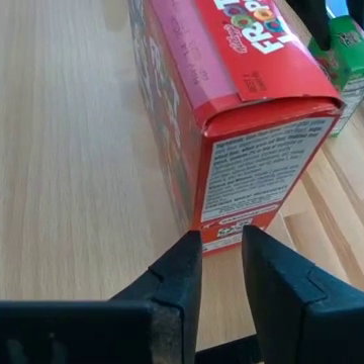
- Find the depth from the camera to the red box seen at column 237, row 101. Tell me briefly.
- It's roughly 3.3 in from the lens.
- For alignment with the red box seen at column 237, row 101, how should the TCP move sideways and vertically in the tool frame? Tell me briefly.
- Shift it 0.0 in right and 1.8 in up.
